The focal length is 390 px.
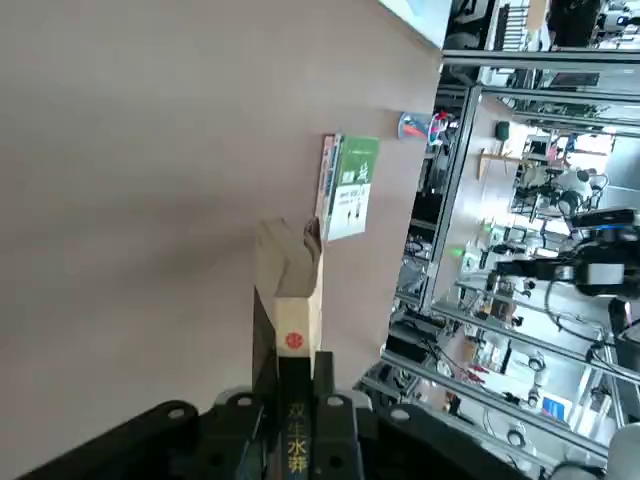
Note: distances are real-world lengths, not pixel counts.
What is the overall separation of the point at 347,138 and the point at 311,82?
0.465ft

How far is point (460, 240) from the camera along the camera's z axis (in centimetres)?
238.5

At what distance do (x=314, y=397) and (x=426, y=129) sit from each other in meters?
1.147

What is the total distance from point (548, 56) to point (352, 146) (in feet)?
2.450

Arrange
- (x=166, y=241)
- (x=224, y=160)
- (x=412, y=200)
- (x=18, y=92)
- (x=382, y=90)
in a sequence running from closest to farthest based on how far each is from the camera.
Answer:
(x=18, y=92) < (x=166, y=241) < (x=224, y=160) < (x=382, y=90) < (x=412, y=200)

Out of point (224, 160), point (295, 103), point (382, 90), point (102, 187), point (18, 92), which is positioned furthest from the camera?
point (382, 90)

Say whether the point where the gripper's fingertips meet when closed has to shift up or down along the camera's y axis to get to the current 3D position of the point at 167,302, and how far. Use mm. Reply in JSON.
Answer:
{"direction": "down", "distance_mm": 38}

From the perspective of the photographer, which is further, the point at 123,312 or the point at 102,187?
the point at 123,312

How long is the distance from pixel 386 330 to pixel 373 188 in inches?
27.99

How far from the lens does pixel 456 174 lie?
199.9 cm

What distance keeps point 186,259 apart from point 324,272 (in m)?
0.458

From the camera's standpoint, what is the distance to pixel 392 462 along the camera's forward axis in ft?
0.326

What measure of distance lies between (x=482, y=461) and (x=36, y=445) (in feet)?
1.953

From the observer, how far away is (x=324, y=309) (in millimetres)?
1066

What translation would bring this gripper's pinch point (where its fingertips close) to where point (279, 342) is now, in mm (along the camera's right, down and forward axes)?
(-5, -19, -31)

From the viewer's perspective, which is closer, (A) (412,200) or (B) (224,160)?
(B) (224,160)

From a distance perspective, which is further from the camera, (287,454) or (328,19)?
(328,19)

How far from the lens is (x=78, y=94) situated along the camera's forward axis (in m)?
0.416

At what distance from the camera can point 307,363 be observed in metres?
0.125

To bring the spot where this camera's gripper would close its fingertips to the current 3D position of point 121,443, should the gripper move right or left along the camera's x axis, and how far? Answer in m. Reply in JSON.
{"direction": "left", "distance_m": 0.039}

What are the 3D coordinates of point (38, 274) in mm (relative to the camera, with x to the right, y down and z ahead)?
(-318, 32, 432)

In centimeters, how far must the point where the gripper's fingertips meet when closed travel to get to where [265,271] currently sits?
4.3

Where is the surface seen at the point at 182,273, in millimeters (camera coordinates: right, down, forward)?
(-219, 44, 609)

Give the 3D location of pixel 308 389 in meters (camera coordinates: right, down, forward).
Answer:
(-0.004, 0.046, 0.124)

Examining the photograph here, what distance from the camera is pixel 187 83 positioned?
1.725 feet

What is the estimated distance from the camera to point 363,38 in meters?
0.867

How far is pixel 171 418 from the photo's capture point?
10.0 centimetres
